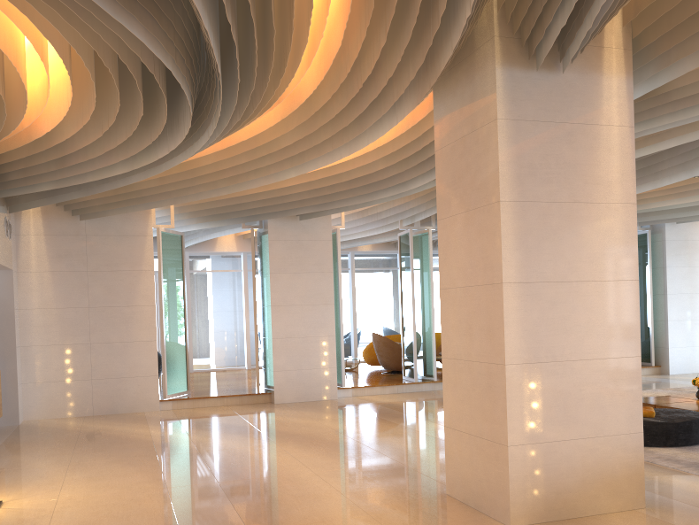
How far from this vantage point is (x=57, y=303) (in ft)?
47.1

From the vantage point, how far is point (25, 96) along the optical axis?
865 centimetres

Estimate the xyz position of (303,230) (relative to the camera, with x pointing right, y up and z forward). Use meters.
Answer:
(-0.89, 0.61, 15.39)

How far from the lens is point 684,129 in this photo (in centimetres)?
879

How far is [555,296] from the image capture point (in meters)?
6.04

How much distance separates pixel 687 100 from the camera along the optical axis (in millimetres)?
7575

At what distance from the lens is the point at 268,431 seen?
37.5 feet

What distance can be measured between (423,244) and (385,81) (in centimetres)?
991

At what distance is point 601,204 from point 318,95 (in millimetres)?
3476

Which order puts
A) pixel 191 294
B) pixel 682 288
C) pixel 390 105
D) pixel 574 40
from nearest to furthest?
1. pixel 574 40
2. pixel 390 105
3. pixel 682 288
4. pixel 191 294

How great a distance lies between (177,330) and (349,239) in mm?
5656

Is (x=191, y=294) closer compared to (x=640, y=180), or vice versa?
(x=640, y=180)

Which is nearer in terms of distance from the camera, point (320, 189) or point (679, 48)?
point (679, 48)

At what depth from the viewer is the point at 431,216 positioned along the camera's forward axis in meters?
16.7

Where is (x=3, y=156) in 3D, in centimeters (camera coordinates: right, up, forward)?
(-457, 139, 1095)

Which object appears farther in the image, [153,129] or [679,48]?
[153,129]

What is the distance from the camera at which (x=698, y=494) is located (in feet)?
21.3

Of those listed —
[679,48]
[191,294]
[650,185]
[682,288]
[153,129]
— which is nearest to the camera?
[679,48]

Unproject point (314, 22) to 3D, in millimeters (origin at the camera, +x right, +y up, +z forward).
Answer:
(-300, 2120, 7205)

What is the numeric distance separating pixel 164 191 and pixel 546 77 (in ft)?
25.6

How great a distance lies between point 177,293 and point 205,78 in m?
8.42

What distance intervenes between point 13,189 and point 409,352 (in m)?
8.36

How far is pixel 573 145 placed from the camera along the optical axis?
6.18 metres
